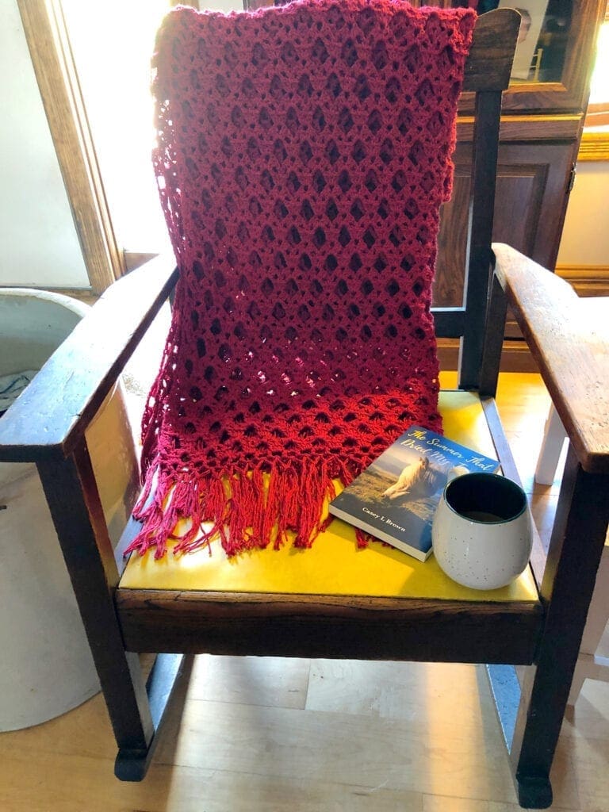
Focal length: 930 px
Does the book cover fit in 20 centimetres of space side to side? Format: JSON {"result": true}
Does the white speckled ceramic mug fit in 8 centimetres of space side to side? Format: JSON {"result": false}
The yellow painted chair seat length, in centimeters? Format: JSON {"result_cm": 43.2}
